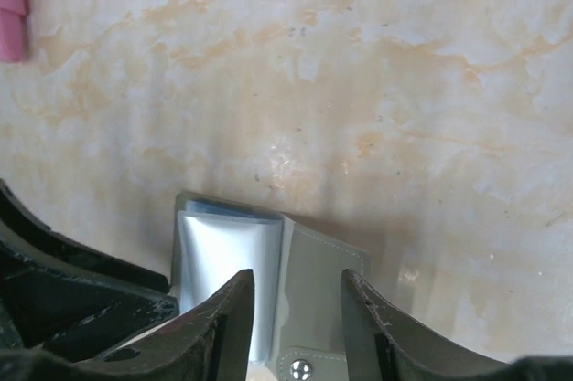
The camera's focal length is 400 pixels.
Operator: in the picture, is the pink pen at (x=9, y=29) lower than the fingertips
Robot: no
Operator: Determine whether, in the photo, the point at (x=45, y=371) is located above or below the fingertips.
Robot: below
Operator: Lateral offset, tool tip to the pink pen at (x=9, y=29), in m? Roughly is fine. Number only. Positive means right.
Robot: -0.22
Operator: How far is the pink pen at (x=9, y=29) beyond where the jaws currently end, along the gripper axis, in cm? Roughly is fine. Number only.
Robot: 22
